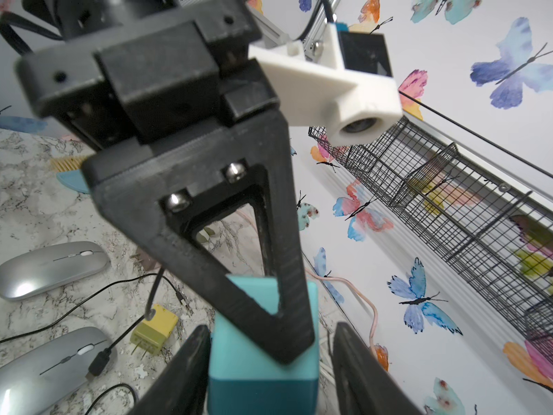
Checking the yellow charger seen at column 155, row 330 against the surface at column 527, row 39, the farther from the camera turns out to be the surface at column 527, row 39.
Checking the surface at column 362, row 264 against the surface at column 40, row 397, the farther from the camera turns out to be the surface at column 362, row 264.
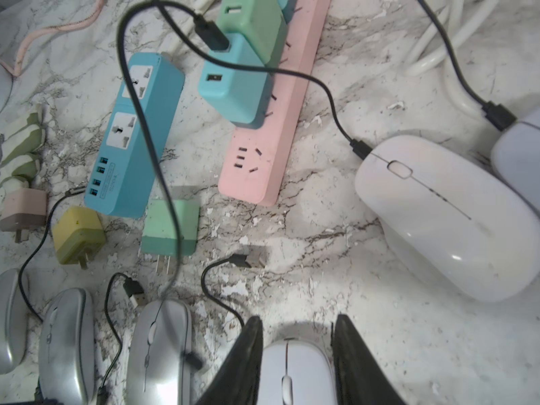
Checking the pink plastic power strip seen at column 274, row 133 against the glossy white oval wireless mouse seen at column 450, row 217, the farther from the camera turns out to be the pink plastic power strip.
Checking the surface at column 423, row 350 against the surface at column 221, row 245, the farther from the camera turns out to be the surface at column 221, row 245.
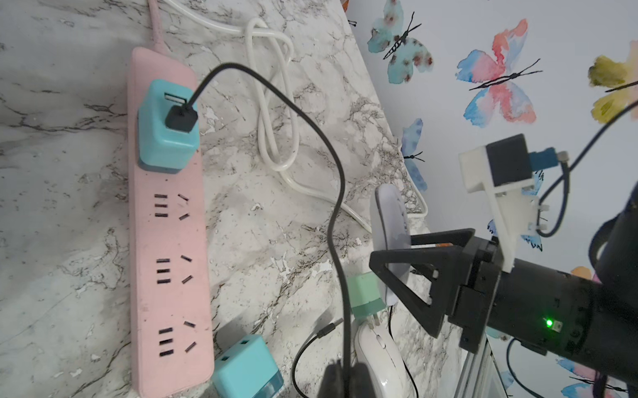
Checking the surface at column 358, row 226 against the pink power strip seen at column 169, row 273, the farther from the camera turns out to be the surface at column 358, row 226.
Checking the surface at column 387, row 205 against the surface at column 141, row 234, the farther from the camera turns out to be the surface at column 387, row 205.
